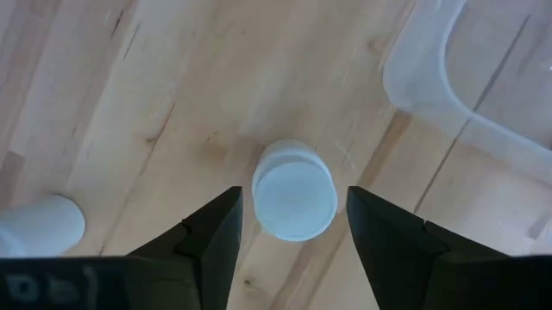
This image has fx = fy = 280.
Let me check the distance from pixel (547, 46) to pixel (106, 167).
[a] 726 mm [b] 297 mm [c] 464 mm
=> [b]
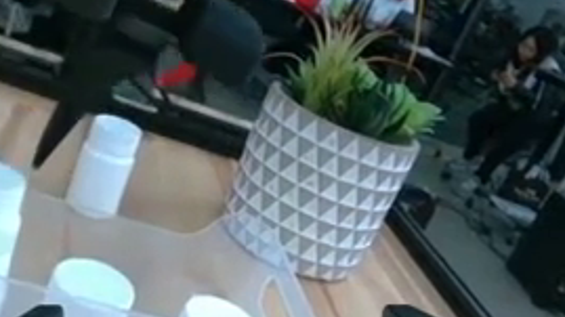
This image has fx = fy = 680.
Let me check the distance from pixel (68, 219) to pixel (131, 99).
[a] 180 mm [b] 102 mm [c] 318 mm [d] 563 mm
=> [c]
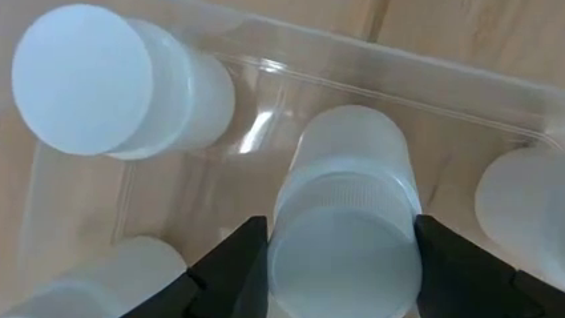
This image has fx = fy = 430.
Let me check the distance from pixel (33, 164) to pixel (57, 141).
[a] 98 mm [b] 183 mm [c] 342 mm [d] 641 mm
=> [a]
